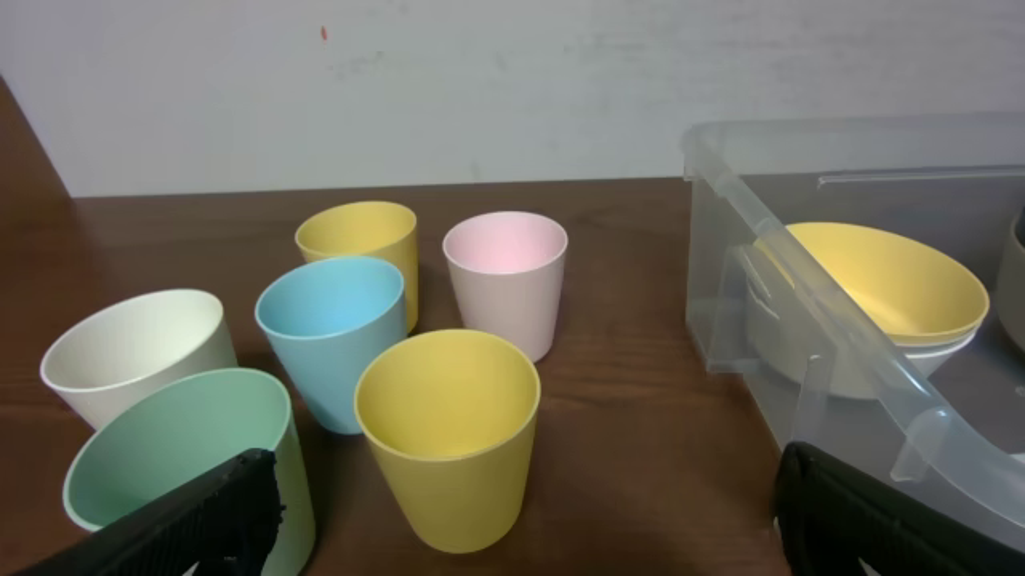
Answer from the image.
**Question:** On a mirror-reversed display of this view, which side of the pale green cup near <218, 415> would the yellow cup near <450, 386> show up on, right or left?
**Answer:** Left

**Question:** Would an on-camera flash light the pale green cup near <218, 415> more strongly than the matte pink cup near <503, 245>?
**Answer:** Yes

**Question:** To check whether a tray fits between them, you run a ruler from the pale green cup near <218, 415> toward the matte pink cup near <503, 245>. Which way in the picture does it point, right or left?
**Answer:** Right

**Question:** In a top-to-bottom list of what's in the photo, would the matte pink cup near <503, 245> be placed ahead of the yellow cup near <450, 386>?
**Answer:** Yes

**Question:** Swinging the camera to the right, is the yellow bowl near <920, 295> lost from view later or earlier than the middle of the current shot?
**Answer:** Later

